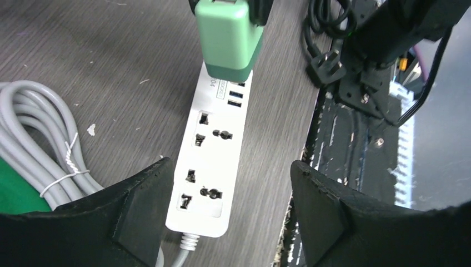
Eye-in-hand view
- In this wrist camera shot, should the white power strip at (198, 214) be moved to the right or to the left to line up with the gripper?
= right
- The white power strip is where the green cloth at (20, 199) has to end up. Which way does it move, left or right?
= right
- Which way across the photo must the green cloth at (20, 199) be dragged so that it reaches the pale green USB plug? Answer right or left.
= right
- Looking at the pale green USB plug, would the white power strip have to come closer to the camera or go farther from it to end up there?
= closer
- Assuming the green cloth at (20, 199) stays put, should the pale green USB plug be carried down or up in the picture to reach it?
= down
